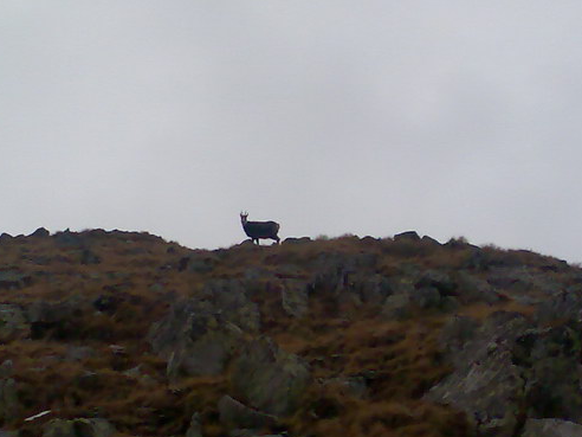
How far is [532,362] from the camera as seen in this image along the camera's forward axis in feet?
64.7

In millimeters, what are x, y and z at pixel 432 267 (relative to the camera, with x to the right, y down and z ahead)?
(5862, 2065, 32433)

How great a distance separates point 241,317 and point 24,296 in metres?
9.84

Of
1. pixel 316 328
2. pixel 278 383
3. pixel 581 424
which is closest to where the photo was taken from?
pixel 581 424

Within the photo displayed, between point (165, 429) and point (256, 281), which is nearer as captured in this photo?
point (165, 429)

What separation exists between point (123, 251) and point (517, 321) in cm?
2560

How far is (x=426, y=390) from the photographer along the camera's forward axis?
21.1 metres

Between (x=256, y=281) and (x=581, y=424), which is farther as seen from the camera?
(x=256, y=281)

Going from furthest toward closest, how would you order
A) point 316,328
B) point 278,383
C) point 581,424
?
point 316,328
point 278,383
point 581,424

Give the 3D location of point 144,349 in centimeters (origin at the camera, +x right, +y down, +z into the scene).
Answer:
(-482, 435, 2525)

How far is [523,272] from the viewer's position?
31.5m

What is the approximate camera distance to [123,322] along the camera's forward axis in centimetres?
2735

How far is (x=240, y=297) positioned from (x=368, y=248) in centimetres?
988

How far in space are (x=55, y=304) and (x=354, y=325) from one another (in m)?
10.9

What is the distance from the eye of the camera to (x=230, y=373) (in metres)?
21.8

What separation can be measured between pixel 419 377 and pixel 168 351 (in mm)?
8036

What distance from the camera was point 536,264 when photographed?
111ft

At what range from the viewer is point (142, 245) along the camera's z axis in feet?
145

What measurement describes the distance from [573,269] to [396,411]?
17398mm

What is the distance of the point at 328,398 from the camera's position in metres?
20.7

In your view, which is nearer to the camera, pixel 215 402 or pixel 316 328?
pixel 215 402

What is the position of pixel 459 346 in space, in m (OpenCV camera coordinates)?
(4.86, 3.72, 22.42)

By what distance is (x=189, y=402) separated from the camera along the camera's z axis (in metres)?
20.7
